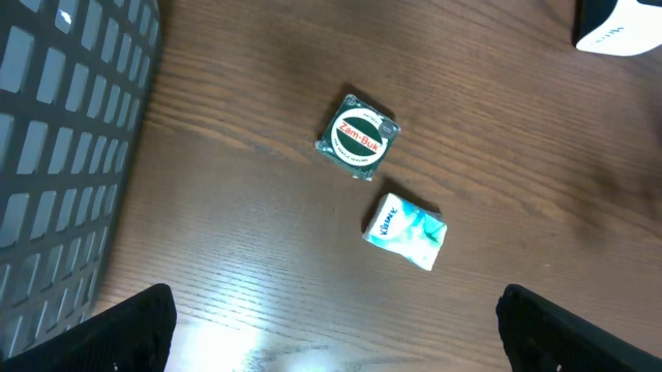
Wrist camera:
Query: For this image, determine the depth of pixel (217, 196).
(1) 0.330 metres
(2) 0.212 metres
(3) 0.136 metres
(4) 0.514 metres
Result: 1
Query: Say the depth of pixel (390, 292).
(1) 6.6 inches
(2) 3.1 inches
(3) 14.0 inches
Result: 3
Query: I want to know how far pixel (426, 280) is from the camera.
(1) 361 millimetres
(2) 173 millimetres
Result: 1
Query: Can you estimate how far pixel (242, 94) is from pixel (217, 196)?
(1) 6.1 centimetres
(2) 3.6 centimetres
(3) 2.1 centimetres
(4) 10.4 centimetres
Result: 4
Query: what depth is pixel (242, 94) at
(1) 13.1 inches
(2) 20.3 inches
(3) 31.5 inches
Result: 1
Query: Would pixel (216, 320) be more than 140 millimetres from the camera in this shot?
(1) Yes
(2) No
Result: 1
